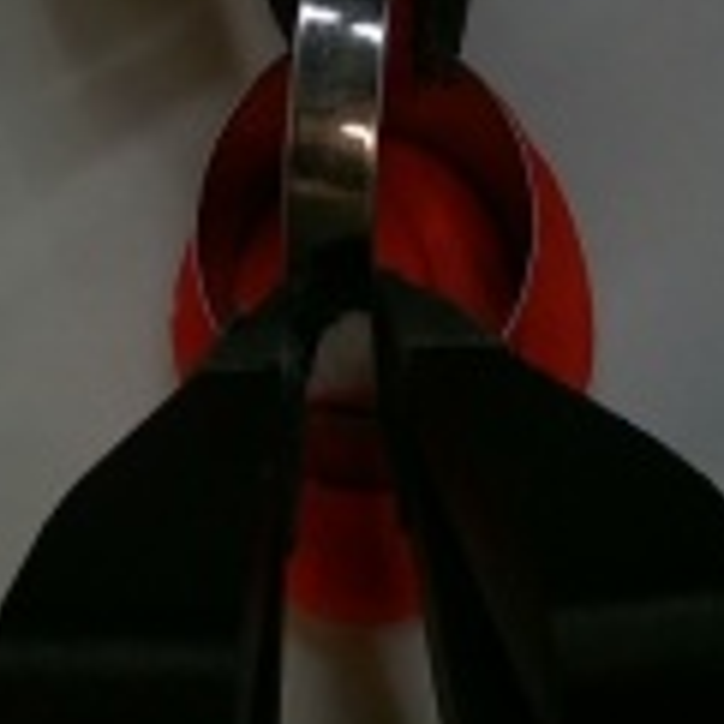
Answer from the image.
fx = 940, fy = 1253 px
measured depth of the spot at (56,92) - 20.1 cm
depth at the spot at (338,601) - 15.8 cm
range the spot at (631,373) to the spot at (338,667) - 6.4 cm
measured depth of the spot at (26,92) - 20.2 cm
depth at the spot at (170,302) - 18.4 cm
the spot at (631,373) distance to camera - 17.1 cm
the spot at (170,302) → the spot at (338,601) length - 5.7 cm
